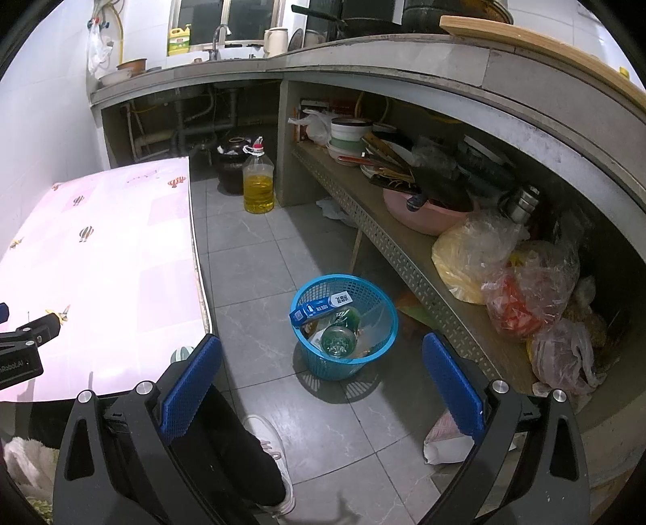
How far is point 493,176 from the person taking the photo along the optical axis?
22.08 inches

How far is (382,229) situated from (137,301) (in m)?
0.506

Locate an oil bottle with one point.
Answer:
(259,182)

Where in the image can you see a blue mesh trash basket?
[376, 353]

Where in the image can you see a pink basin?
(424, 212)

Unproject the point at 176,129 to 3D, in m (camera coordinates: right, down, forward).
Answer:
(-0.919, -0.869, 1.217)

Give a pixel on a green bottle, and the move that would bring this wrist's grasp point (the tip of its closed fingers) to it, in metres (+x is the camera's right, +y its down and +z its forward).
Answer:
[341,329], offset (0.040, 0.086, 0.336)

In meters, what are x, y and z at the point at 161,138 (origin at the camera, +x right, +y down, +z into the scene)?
(-1.091, -0.874, 1.285)

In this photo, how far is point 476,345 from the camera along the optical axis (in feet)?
1.146

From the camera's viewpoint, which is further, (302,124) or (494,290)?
(302,124)

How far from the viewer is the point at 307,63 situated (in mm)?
531

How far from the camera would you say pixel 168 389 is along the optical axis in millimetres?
66

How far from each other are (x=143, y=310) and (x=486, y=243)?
1.776 ft

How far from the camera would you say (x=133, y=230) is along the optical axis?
0.997 ft

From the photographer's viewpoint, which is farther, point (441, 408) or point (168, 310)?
point (441, 408)

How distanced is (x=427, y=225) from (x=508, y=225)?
0.197 m

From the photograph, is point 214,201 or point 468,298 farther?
point 214,201

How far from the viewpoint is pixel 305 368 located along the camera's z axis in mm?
670

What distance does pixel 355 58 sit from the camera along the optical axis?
0.352 metres

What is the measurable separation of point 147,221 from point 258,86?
1.376m

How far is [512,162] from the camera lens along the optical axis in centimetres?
51.9

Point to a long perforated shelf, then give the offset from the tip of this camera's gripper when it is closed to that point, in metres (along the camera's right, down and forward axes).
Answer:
(404, 250), offset (0.178, -0.068, 0.382)
